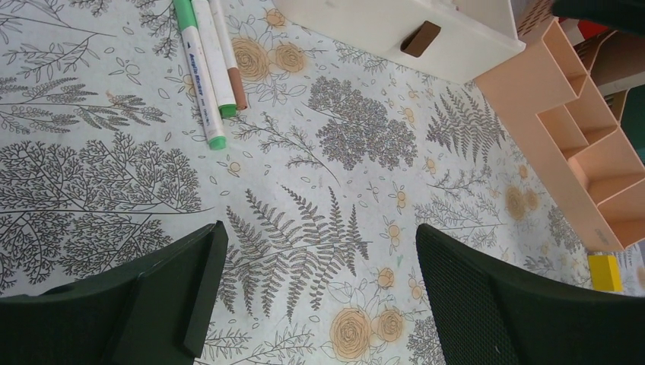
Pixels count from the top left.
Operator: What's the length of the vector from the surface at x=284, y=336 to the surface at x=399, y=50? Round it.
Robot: about 0.29 m
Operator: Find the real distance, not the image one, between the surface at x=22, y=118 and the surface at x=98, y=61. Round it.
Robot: about 0.06 m
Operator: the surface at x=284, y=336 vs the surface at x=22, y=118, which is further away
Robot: the surface at x=284, y=336
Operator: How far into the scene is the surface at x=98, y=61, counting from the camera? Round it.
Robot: about 0.21 m
